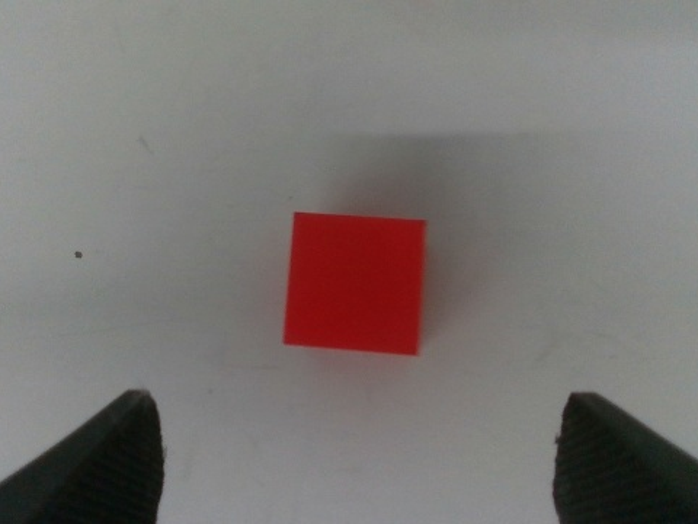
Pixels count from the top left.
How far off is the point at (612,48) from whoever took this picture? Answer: roughly 29.7 centimeters
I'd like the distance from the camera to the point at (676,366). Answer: roughly 27.5 centimeters
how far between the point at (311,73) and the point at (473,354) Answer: roughly 14.6 centimeters
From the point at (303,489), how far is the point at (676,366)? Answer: roughly 16.2 centimeters
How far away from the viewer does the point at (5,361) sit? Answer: roughly 29.2 centimeters
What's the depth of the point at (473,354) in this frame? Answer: roughly 28.1 centimeters
